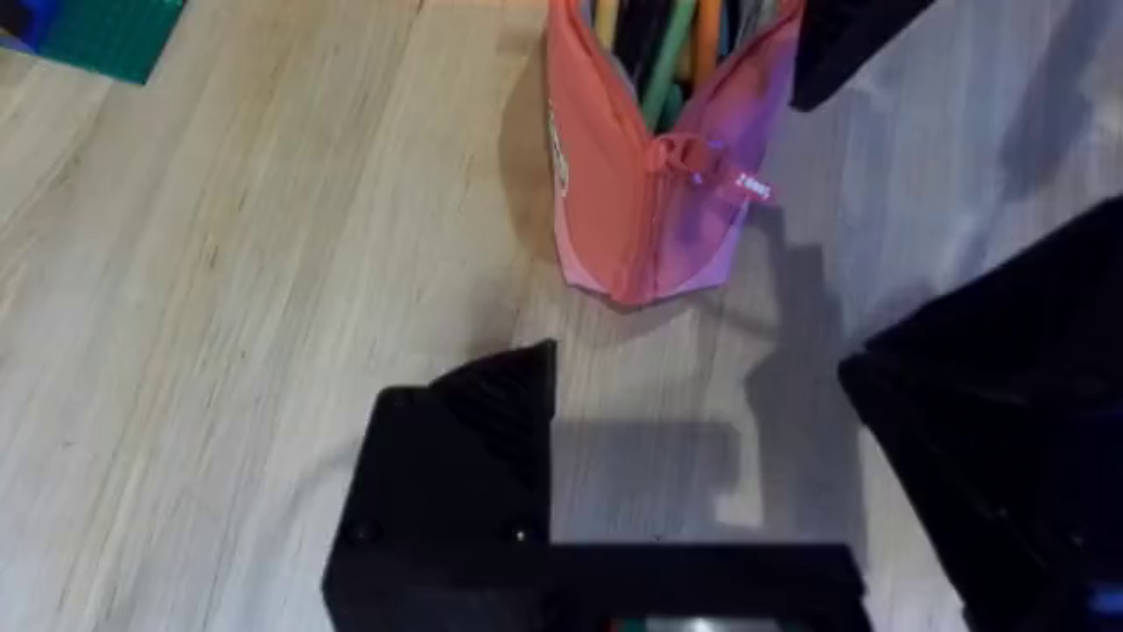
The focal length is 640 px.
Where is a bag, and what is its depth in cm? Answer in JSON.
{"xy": [653, 192], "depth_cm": 22.7}
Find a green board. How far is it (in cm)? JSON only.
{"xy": [107, 35], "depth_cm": 32.4}
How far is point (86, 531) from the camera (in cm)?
27.1
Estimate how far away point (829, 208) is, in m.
0.310
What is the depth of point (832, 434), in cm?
28.3
